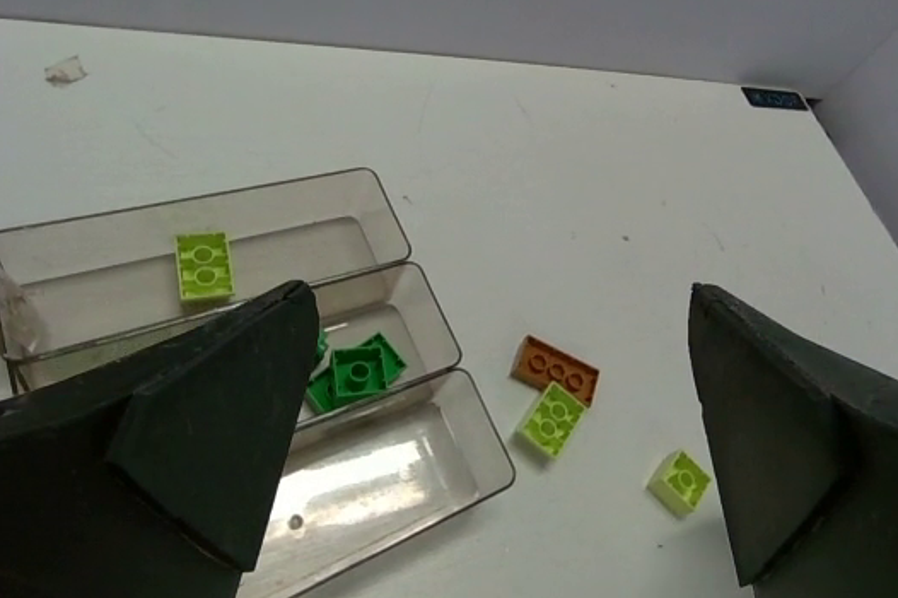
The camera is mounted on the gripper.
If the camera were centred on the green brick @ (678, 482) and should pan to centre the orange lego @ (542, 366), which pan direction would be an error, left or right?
Right.
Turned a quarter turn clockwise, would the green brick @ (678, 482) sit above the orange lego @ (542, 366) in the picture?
No.
